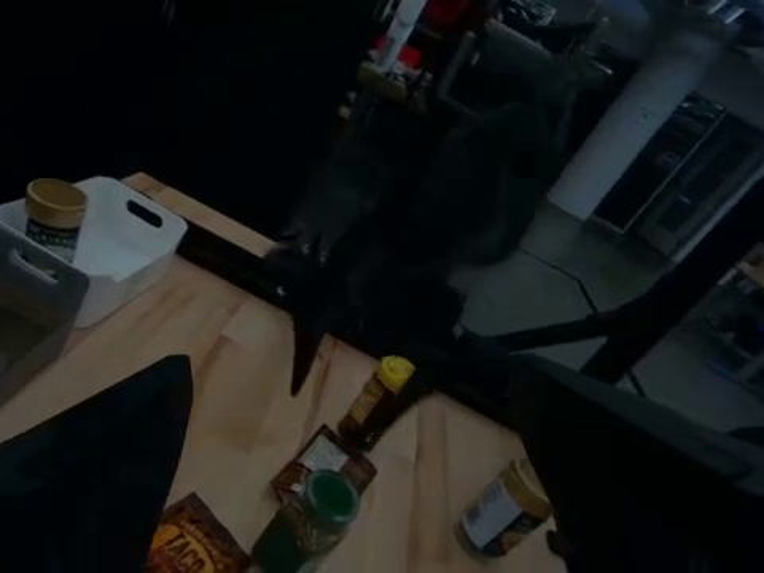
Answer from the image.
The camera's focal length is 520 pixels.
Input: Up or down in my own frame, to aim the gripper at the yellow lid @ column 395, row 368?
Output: down
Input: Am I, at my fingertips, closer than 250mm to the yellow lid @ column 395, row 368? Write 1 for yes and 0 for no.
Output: 0
